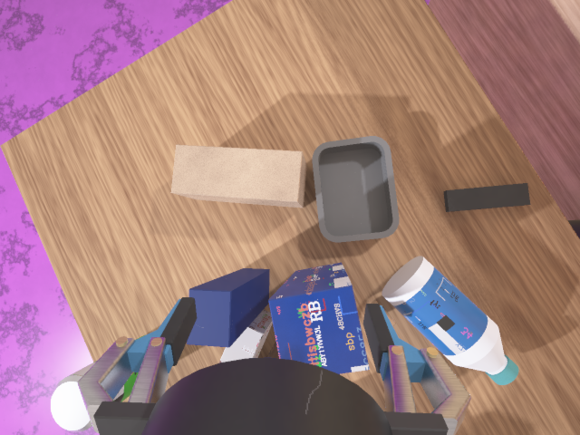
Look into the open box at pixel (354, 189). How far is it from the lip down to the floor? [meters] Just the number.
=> 0.03
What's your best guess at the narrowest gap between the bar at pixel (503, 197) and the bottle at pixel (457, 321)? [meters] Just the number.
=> 0.07
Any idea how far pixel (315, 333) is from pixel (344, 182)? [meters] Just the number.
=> 0.23
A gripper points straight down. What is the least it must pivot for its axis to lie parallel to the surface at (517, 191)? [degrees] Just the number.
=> 90
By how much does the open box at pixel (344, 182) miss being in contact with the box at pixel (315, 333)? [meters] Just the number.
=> 0.03
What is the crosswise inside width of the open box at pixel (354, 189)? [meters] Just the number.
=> 0.08
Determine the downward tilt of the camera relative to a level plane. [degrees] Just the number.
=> 82
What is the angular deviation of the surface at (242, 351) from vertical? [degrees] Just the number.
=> 90
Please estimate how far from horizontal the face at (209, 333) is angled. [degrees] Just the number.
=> 0
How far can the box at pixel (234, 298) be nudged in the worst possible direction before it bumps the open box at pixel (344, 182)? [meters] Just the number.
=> 0.08
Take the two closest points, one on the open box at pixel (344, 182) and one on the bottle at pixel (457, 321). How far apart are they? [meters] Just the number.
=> 0.04
